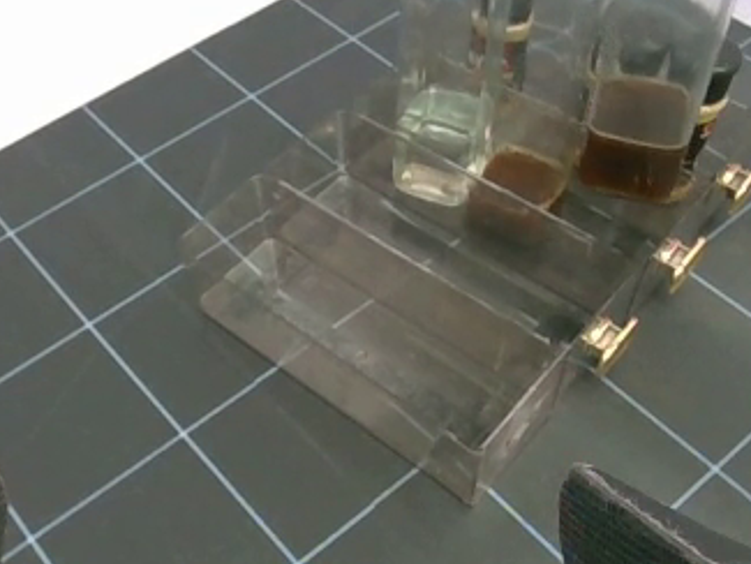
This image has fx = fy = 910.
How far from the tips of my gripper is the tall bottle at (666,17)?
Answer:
37.6 cm
